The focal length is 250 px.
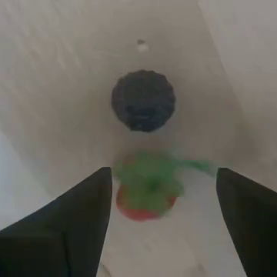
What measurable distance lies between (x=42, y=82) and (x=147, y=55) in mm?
45

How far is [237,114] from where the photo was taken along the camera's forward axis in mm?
101

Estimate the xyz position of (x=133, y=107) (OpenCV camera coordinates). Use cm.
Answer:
(-0.2, -1.2, 9.7)

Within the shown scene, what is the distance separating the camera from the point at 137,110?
97 millimetres

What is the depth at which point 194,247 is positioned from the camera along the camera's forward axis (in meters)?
0.120

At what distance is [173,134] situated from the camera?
0.106 metres

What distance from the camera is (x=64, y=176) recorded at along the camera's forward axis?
11.6cm

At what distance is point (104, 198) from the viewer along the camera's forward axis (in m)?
0.083

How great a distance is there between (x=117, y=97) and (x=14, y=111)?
46mm

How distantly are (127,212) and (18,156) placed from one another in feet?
0.182

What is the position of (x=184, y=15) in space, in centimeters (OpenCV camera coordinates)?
(1.7, -4.6, 9.3)

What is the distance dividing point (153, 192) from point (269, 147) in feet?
0.176

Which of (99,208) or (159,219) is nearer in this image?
(99,208)

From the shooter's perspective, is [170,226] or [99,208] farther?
[170,226]

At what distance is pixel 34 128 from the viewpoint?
0.110 m

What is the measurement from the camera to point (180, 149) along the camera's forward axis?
0.107 m
